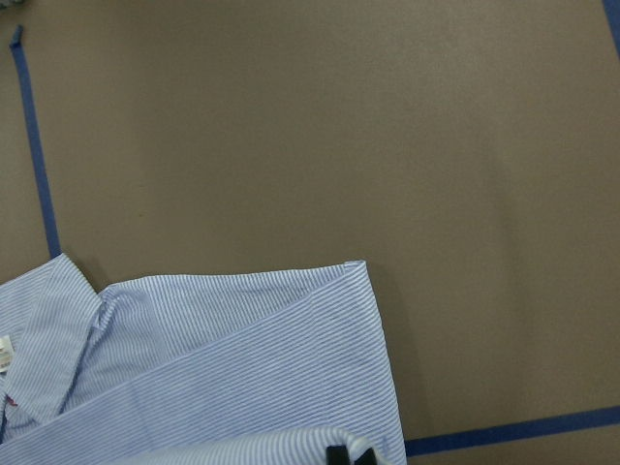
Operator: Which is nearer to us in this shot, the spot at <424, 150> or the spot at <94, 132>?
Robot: The spot at <424, 150>.
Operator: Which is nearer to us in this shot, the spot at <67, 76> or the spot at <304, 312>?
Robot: The spot at <304, 312>.
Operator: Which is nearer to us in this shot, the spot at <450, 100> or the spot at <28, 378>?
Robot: The spot at <450, 100>.
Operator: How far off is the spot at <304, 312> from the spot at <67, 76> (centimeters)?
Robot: Approx. 25.1 cm.
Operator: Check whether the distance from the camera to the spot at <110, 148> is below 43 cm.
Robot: Yes.
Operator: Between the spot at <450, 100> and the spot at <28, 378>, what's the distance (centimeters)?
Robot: Approx. 35.3 cm.
